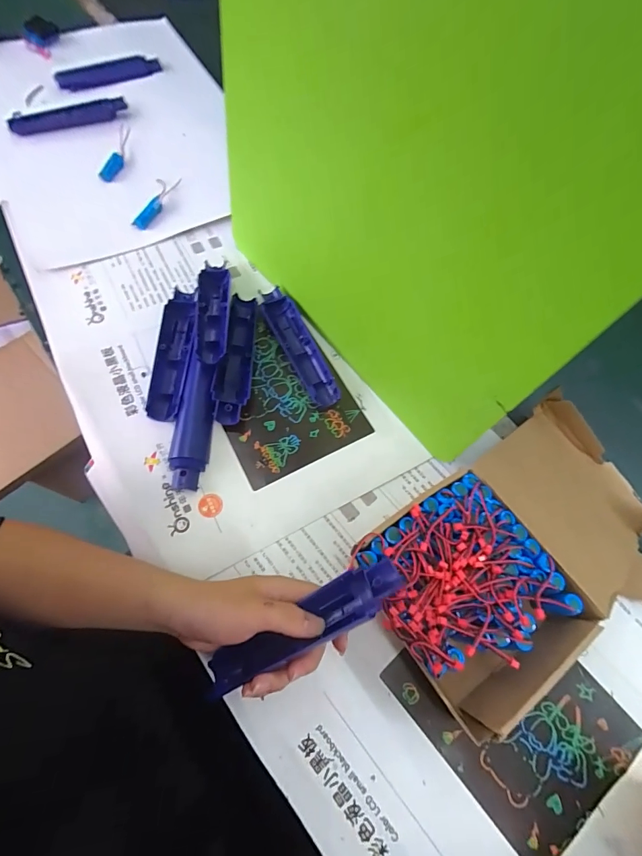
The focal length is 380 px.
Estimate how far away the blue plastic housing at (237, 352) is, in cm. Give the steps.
Edge pixels: (243, 299), (225, 427)
True size ≈ 14.5 cm
Size in pixels = √((243 − 225)² + (427 − 299)²) = 129 px
Distance from the camera = focal length × true size / size in pixels = 380 × 14.5 / 129 = 42.7 cm
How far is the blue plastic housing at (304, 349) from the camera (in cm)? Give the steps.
Edge pixels: (269, 292), (332, 407)
True size ≈ 15.3 cm
Size in pixels = √((332 − 269)² + (407 − 292)²) = 131 px
Distance from the camera = focal length × true size / size in pixels = 380 × 15.3 / 131 = 44.4 cm
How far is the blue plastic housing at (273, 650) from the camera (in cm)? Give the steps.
Edge pixels: (213, 682), (401, 574)
True size ≈ 16.2 cm
Size in pixels = √((401 − 213)² + (682 − 574)²) = 217 px
Distance from the camera = focal length × true size / size in pixels = 380 × 16.2 / 217 = 28.4 cm
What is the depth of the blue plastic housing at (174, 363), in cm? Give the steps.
Edge pixels: (184, 292), (159, 422)
True size ≈ 14.8 cm
Size in pixels = √((184 − 159)² + (422 − 292)²) = 132 px
Distance from the camera = focal length × true size / size in pixels = 380 × 14.8 / 132 = 42.6 cm
